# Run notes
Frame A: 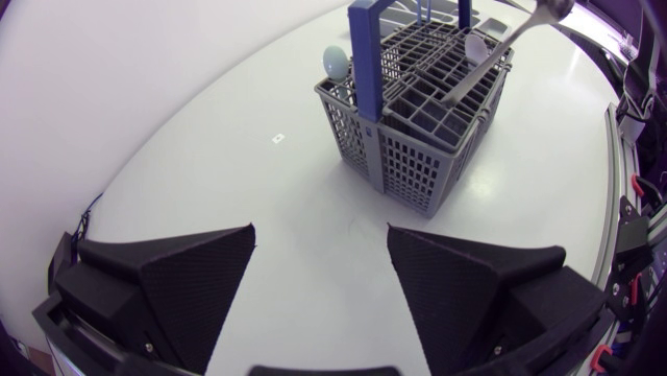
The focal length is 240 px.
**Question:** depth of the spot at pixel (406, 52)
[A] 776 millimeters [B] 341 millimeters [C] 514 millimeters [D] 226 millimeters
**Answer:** [D] 226 millimeters

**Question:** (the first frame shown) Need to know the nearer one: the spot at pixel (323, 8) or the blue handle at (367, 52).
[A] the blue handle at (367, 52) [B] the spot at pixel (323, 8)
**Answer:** [A] the blue handle at (367, 52)

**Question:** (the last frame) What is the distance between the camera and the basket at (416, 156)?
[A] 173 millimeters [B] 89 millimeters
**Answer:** [A] 173 millimeters

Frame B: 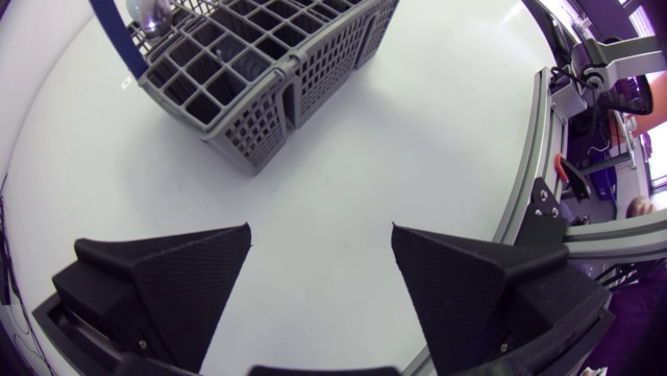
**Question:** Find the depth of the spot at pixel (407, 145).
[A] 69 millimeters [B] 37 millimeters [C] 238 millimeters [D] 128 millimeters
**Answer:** [C] 238 millimeters

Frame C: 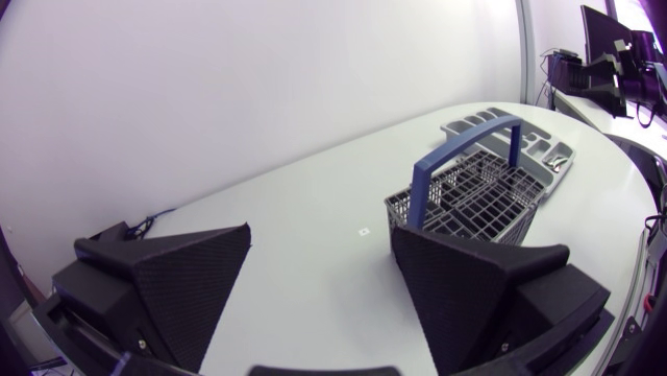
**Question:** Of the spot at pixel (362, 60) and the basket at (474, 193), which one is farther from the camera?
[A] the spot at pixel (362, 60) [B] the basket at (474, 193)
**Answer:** [A] the spot at pixel (362, 60)

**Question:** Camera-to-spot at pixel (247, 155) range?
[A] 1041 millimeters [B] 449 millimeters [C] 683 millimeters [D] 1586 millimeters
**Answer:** [C] 683 millimeters

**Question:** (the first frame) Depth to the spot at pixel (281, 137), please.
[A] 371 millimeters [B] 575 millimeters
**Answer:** [A] 371 millimeters

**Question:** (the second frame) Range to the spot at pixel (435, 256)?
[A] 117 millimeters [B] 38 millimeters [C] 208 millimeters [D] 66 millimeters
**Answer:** [D] 66 millimeters

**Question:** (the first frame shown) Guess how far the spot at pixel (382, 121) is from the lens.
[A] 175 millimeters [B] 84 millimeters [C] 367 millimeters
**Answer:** [A] 175 millimeters

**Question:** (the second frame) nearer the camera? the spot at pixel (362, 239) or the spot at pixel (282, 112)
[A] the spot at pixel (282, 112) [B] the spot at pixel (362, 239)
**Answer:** [A] the spot at pixel (282, 112)

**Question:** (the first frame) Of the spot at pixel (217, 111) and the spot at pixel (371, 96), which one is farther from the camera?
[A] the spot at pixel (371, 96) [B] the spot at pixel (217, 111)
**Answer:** [B] the spot at pixel (217, 111)

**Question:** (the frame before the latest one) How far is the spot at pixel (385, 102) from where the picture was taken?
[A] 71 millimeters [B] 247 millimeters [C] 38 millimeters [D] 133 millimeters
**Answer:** [B] 247 millimeters

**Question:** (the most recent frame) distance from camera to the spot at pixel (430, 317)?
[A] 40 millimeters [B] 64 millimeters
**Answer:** [B] 64 millimeters

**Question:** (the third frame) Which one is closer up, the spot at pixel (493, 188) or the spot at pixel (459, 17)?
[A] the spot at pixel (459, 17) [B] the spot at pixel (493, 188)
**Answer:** [B] the spot at pixel (493, 188)

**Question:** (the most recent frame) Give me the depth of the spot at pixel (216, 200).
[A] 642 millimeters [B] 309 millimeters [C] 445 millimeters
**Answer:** [A] 642 millimeters

